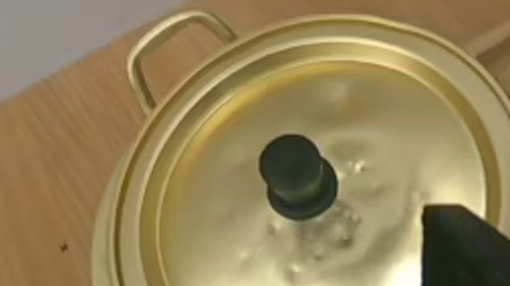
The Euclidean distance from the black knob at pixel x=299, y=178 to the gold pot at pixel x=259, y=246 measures 3.6 cm.
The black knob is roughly 3.3 cm across.
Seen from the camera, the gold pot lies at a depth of 29.7 cm.
